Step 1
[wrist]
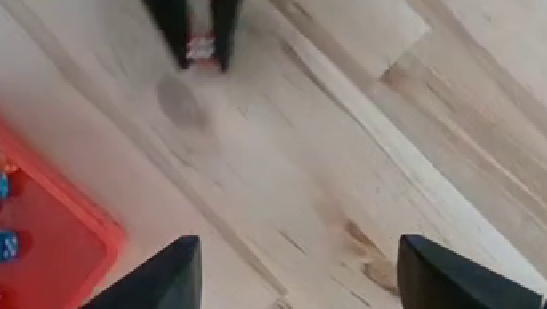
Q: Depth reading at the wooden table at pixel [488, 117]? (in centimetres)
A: 23.9 cm
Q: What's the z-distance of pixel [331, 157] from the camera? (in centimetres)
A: 24.5 cm
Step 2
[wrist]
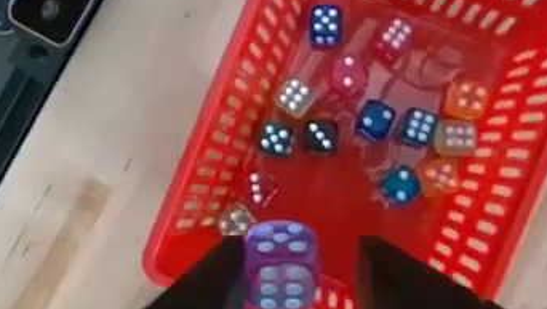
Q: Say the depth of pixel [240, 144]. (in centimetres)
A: 22.1 cm
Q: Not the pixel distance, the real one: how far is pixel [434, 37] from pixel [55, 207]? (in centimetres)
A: 18.9 cm
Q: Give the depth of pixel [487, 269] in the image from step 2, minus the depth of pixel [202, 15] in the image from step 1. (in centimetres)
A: -7.6 cm
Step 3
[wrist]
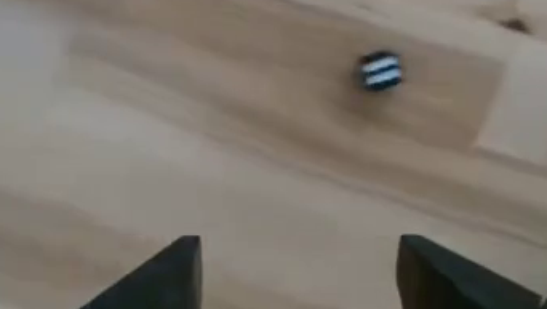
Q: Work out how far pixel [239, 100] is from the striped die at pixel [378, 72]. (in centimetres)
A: 5.6 cm
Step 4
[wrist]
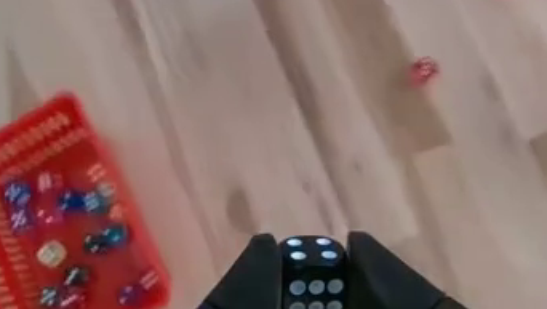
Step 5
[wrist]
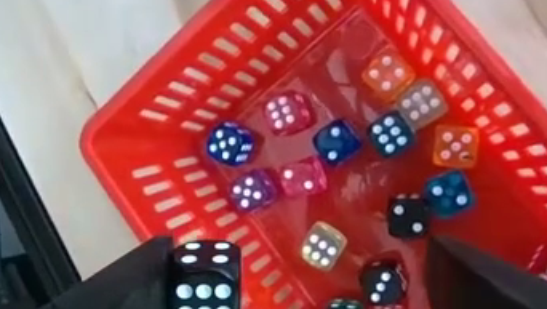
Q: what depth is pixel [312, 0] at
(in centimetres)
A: 17.8 cm
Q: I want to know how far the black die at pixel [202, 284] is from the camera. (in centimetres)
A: 9.9 cm
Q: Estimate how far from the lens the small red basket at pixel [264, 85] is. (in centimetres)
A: 20.5 cm
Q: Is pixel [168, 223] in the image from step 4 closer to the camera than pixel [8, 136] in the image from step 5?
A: no
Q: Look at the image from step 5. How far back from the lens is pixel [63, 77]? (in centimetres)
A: 24.1 cm
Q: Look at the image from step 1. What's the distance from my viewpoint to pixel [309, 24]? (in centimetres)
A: 25.0 cm
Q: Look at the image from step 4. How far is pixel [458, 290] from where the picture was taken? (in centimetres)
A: 34.0 cm
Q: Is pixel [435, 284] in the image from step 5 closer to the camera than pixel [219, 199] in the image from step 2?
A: yes
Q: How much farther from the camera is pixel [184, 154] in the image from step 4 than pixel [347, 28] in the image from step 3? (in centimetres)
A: 17.3 cm
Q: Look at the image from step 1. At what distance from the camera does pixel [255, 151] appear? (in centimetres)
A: 24.9 cm
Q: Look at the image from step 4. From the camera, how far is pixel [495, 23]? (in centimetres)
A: 37.1 cm
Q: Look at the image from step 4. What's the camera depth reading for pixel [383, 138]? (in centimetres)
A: 36.4 cm
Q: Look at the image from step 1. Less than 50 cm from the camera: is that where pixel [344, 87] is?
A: yes
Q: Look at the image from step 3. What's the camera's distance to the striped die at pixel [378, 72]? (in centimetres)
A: 20.0 cm
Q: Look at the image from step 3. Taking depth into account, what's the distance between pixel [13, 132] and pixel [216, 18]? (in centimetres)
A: 10.0 cm
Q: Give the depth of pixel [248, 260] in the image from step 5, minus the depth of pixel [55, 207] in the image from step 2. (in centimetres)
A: -5.0 cm
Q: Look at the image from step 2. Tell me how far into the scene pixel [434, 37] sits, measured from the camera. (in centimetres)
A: 22.7 cm
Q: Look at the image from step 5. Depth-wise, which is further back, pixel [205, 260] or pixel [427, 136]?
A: pixel [427, 136]
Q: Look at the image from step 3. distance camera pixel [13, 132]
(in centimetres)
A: 21.9 cm
